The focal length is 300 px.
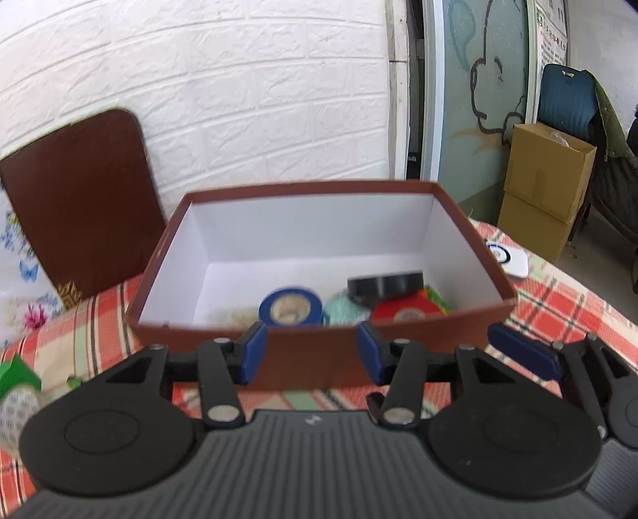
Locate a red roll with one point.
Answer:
(407,313)

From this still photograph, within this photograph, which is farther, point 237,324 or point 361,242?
point 361,242

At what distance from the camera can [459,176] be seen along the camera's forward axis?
0.819 meters

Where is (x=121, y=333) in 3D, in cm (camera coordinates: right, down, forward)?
(-22.4, 8.8, 29.4)

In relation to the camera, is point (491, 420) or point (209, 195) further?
point (209, 195)

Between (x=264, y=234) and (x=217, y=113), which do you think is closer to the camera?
(x=264, y=234)

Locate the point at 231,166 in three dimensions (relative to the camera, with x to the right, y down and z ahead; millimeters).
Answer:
(-123, -144, 439)

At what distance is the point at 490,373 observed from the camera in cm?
7.5

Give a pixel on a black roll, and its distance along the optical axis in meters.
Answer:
[385, 284], 0.271 meters

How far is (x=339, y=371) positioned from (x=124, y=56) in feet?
1.437

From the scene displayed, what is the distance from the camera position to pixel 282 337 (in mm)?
171

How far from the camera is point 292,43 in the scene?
1.269 ft

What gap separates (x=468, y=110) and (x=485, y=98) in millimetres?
127

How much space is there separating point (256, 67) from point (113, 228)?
315 millimetres

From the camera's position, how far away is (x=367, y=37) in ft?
1.476

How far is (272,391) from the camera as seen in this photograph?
0.778 feet

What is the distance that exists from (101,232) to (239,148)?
243 mm

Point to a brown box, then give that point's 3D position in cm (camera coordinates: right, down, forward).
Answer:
(303, 359), at (-0.4, 6.8, 19.4)

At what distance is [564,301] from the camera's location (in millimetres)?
273

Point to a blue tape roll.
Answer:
[290,310]

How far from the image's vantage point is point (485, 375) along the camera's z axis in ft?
0.251
